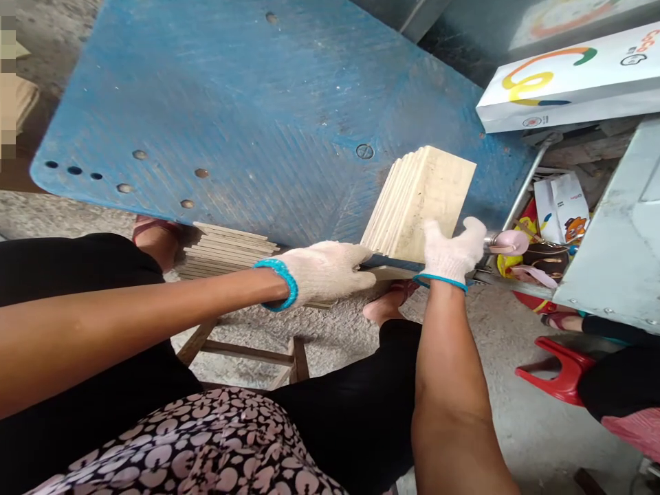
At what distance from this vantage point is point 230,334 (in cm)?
65.4

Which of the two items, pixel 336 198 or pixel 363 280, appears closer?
pixel 363 280

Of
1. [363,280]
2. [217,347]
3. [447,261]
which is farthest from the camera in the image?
[217,347]

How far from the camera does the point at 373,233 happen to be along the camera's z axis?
17.16 inches

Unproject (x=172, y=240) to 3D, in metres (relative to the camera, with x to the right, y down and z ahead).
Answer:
(-0.339, -0.022, 0.527)

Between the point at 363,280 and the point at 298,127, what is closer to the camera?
the point at 363,280

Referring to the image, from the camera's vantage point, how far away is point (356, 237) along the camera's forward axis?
1.568ft

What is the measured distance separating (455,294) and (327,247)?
0.185 metres

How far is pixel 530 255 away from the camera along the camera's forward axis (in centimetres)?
80.1

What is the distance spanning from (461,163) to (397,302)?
1.635 ft

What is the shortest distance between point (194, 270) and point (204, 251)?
0.043m

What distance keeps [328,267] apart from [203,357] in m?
0.666

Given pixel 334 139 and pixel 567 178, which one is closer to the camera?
pixel 334 139

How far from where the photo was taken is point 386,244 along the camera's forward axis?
385mm

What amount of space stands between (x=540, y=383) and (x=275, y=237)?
1.335 m

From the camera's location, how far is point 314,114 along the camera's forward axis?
1.339 ft

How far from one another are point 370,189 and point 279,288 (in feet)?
1.185

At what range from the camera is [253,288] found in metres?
0.181

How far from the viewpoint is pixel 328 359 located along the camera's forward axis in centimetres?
74.1

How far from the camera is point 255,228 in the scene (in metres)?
0.423

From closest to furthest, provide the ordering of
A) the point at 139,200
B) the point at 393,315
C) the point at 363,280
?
the point at 363,280 < the point at 139,200 < the point at 393,315

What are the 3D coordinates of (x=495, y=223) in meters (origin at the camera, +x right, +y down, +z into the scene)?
(0.423, -0.079, 0.560)

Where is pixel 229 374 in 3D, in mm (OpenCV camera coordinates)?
(-275, 460, 677)
